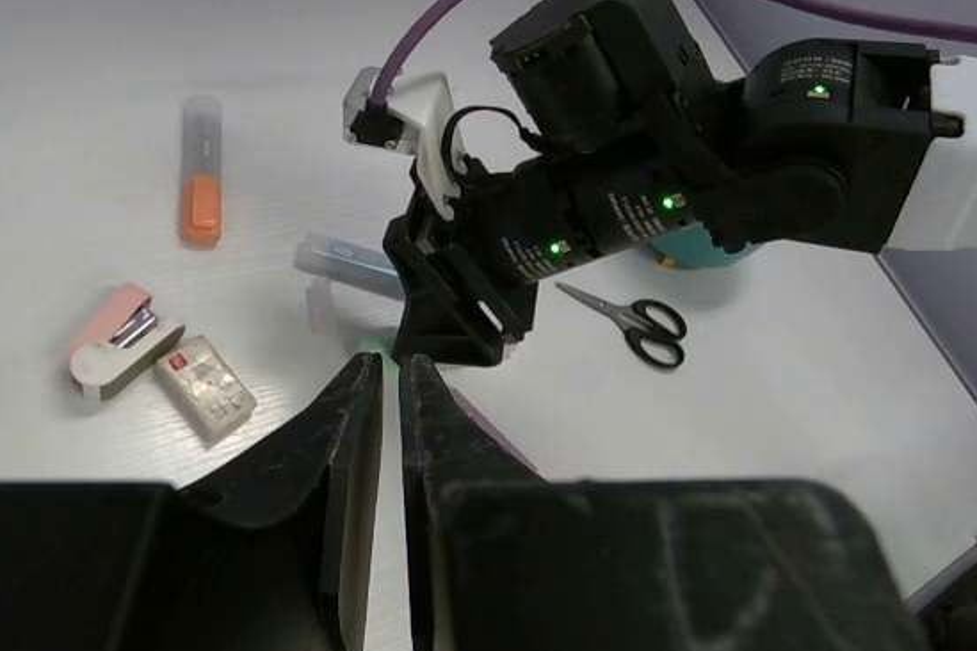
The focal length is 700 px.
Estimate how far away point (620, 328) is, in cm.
54.3
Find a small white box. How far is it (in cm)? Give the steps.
Position in the image: (207, 390)
Endpoints: (178, 348), (235, 428)
Size in pixels = sqrt((235 - 178)**2 + (428 - 348)**2) = 98 px
Real size ~ 5.6 cm
Distance = focal length * real size / size in pixels = 700 * 5.6 / 98 = 40.0 cm
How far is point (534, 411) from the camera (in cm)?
47.7
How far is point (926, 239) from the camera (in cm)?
25.9
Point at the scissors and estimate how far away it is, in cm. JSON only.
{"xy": [654, 337], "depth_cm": 54.8}
